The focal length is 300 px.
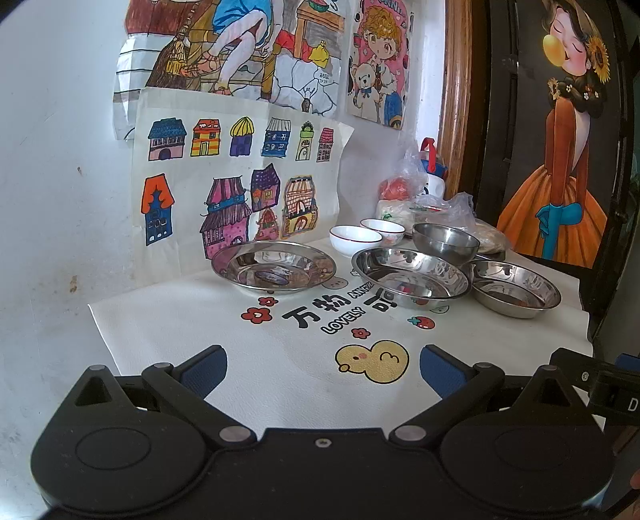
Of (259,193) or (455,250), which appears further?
(455,250)

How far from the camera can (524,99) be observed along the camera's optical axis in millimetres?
721

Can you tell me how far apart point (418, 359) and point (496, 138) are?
90.1cm

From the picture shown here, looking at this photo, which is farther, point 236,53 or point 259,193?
point 259,193

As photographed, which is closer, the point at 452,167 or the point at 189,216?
the point at 189,216

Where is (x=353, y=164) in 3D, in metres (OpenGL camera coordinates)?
(0.062, 0.226, -0.576)

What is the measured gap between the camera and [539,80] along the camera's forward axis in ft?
2.219

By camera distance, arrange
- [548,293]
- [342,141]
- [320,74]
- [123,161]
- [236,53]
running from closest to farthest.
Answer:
[123,161]
[236,53]
[548,293]
[320,74]
[342,141]

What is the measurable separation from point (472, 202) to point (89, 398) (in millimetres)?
769

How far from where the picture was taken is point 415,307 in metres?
0.343

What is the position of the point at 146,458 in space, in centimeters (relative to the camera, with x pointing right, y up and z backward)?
(-3.6, -3.7, -4.5)

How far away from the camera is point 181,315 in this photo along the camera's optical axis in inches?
11.31

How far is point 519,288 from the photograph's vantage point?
1.348 feet

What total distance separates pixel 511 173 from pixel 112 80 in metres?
1.091

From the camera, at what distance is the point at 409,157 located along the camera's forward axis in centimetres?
65.6

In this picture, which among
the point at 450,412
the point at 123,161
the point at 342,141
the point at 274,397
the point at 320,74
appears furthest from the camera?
the point at 342,141

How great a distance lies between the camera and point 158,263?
333 mm

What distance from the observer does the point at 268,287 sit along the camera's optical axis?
1.185ft

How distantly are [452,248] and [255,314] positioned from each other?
326mm

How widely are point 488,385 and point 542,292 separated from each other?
1.389 ft

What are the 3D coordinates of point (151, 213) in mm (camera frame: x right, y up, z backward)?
(-200, 73, -305)

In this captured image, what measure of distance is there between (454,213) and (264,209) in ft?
1.282

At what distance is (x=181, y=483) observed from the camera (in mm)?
41
